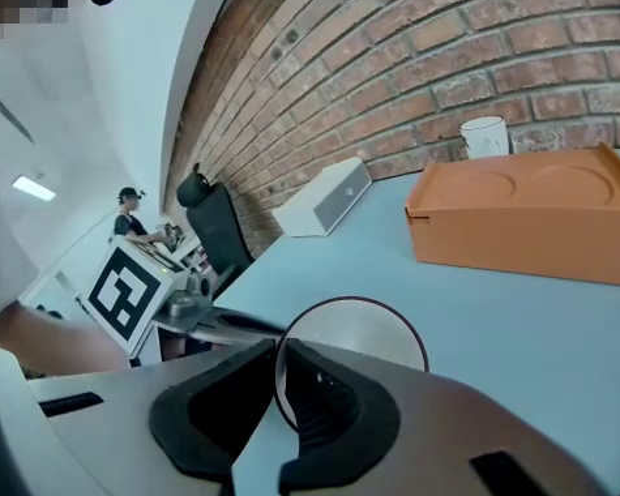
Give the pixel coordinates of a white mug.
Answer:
(483, 133)

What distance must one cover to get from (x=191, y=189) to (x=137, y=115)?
69.9 cm

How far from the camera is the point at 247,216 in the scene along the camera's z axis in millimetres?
1159

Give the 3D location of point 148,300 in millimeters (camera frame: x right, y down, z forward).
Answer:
(-104, 36, 101)

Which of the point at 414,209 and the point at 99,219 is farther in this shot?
the point at 99,219

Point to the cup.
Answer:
[360, 333]

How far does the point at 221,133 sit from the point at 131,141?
1.421 m

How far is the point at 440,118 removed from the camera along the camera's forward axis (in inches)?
13.23

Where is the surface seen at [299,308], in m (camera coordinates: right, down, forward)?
(-0.014, 0.090, 0.287)

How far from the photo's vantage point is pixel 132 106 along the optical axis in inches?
30.76

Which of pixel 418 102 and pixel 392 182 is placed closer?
pixel 418 102

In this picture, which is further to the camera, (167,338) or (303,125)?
(303,125)

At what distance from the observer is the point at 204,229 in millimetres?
1078

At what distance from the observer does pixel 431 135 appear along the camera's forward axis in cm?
37.1

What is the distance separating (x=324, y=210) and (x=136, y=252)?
1.146ft

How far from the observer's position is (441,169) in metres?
0.245

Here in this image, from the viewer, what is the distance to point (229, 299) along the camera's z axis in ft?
1.357

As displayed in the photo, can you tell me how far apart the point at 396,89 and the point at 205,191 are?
923 mm

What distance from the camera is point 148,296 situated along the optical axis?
0.102 metres
